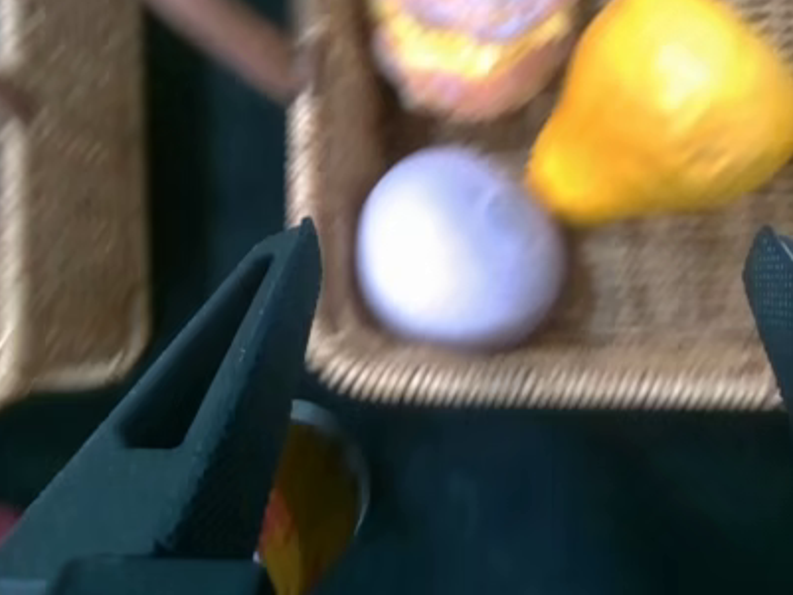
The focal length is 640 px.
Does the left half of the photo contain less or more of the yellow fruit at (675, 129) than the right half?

less

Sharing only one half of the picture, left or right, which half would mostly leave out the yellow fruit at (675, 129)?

left

